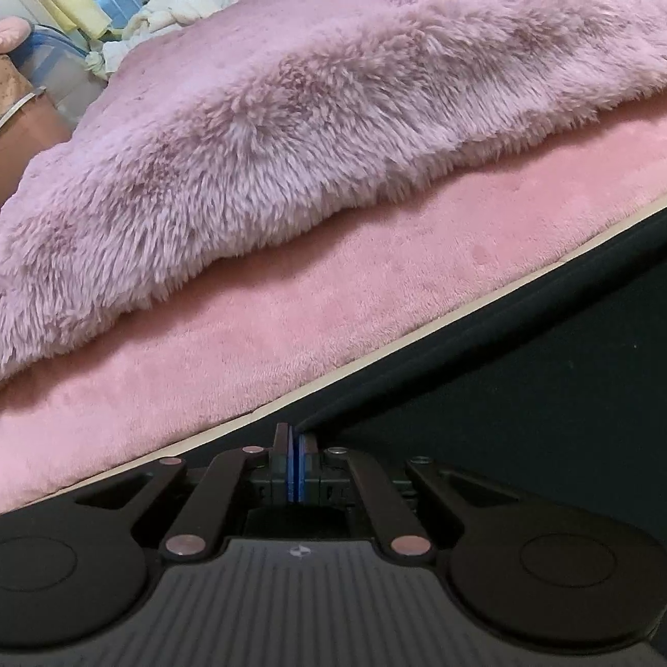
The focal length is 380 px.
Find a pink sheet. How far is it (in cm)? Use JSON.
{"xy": [265, 322], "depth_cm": 20.6}
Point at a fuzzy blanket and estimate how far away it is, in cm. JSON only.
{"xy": [301, 112], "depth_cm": 16.7}
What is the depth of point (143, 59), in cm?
107.9
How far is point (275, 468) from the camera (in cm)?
10.3
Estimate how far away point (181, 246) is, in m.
0.185
